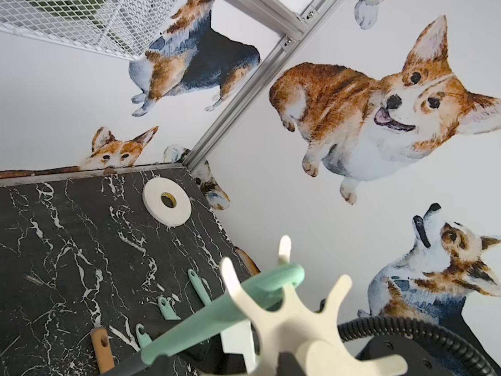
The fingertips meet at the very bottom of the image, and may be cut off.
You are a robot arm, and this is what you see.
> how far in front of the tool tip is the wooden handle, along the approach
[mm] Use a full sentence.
Only counting the approach direction, the wooden handle is forward of the fingertip plane by 249 mm.
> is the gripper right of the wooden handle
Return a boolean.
true
